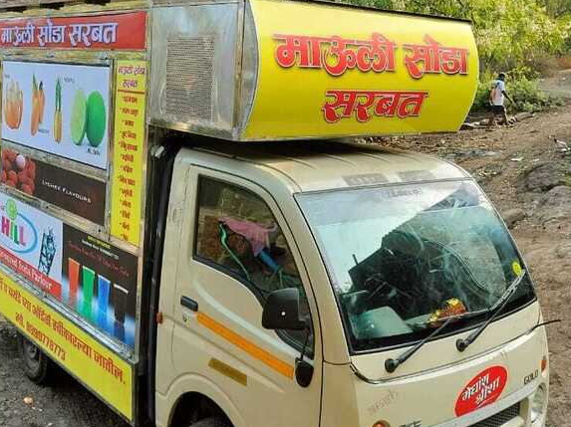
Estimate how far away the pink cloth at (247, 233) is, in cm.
311.9
